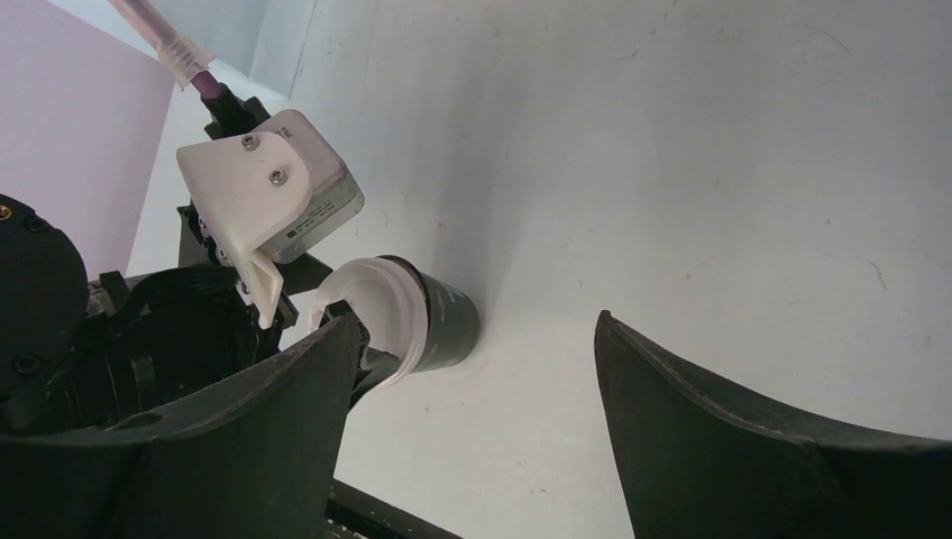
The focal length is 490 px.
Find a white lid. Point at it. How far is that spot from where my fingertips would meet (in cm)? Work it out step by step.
Where the fingertips would meet: at (475, 324), depth ~ 14.9 cm
White lid: at (372, 281), depth ~ 32.8 cm
Ahead = object depth - fingertip depth = 32.8 - 14.9 = 17.9 cm
Right of the fingertips ~ -7.2 cm
Down from the fingertips ~ -0.9 cm
Distance = sqrt(ahead**2 + right**2 + down**2) = sqrt(17.9**2 + (-7.2)**2 + (-0.9)**2) = 19.3 cm
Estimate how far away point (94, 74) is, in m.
0.727
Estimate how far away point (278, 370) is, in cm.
9.8
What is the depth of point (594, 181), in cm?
37.4
